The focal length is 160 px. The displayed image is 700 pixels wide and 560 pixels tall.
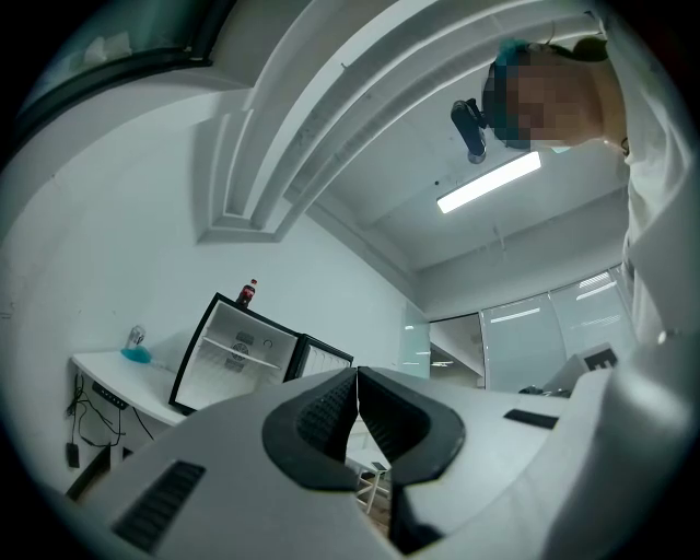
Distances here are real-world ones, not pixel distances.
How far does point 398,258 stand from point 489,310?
5.693ft

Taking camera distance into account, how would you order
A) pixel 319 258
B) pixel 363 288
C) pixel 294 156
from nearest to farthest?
1. pixel 294 156
2. pixel 319 258
3. pixel 363 288

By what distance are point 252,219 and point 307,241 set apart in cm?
57.2

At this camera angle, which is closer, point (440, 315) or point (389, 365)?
point (389, 365)

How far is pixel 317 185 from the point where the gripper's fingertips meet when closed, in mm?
1012

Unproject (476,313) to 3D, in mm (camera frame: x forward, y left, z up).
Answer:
(2241, -1953, -479)

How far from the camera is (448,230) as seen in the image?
2.31m

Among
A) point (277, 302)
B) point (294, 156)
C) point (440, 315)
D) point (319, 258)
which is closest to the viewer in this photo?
point (294, 156)

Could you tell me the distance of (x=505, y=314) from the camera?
74.75 inches

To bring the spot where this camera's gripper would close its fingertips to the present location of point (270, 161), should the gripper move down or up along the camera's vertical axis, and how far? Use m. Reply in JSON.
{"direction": "up", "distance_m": 0.836}

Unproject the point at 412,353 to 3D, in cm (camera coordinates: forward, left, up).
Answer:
(218.4, -85.8, -101.4)

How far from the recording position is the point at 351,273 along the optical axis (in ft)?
6.19

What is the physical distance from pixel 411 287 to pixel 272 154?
9.422ft

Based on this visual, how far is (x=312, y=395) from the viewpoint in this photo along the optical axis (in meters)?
0.07

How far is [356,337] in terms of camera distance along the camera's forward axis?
5.204 feet

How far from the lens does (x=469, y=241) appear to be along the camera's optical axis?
2.34 meters

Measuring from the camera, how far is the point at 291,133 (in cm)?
75.8

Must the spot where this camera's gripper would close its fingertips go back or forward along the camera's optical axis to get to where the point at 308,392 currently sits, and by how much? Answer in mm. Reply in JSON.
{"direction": "back", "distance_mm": 38}

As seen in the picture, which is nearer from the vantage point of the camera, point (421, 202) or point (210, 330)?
point (210, 330)

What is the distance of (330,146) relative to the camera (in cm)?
160.3

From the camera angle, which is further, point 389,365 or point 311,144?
point 389,365

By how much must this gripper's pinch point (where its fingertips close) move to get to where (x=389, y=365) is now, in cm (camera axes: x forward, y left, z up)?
(167.7, -42.3, -91.5)

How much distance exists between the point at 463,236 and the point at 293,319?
269.9cm

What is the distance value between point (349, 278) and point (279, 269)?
0.79m

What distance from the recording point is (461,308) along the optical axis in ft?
7.93

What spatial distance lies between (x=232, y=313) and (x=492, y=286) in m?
3.14

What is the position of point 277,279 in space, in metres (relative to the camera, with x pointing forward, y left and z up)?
(1.227, 0.594, 0.029)
